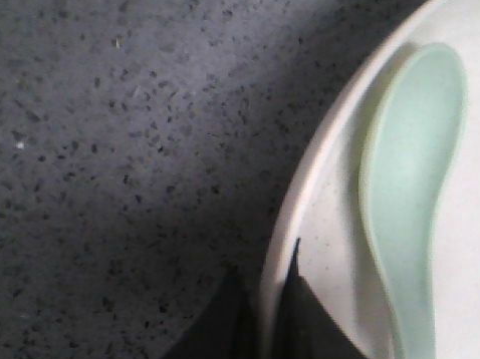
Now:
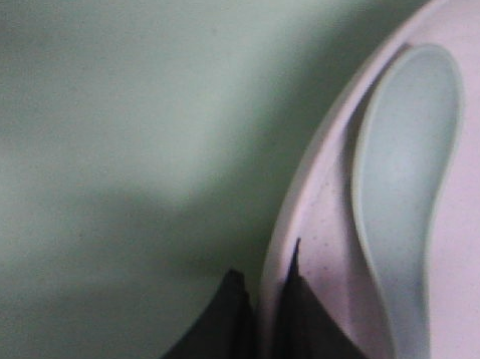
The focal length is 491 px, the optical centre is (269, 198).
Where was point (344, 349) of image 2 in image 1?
on the gripper
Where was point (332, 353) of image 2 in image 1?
on the gripper
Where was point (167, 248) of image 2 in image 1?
out of view
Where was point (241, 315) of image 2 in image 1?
on the gripper
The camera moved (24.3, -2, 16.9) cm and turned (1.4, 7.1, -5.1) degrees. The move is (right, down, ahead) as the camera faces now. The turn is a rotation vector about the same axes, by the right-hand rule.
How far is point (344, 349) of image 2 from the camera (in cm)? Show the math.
In image 1: it moves with the camera, so can't triangulate
Estimated depth ≈ 8.7 cm
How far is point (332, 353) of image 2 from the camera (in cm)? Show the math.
In image 1: it moves with the camera, so can't triangulate
Estimated depth ≈ 8.5 cm
